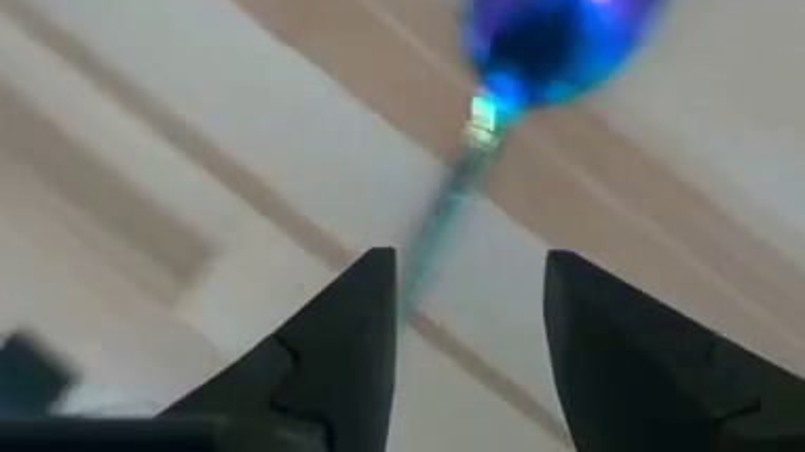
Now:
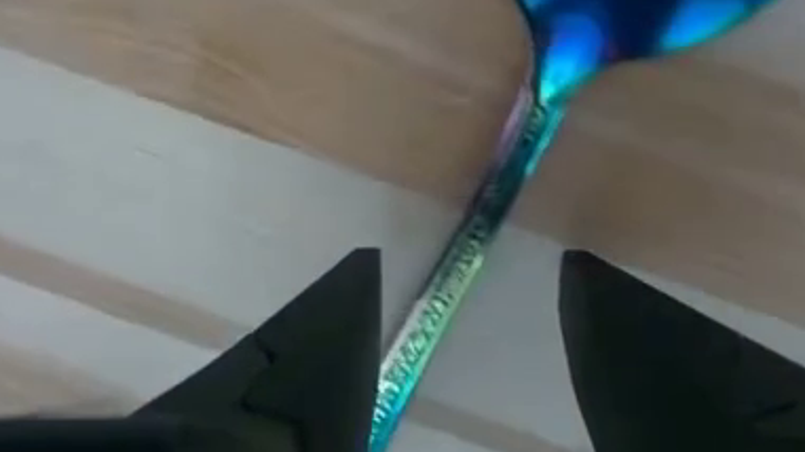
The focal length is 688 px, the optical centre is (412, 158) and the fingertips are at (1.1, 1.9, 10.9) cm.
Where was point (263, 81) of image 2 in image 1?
[326, 34]
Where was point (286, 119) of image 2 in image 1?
[337, 66]
